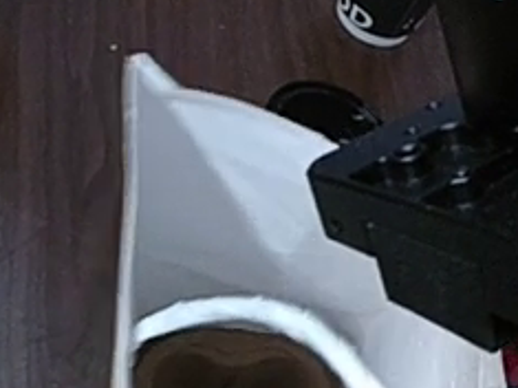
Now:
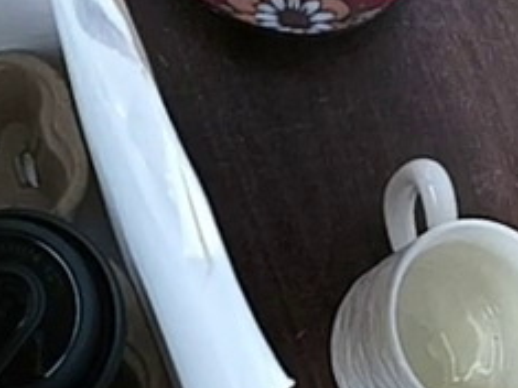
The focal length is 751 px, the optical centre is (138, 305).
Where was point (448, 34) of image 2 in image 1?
out of view
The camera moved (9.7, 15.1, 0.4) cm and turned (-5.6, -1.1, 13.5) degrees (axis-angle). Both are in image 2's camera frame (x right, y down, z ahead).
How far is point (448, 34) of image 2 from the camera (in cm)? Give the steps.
Match in image 1: out of view, so can't triangulate
Estimated depth ~ 42.6 cm
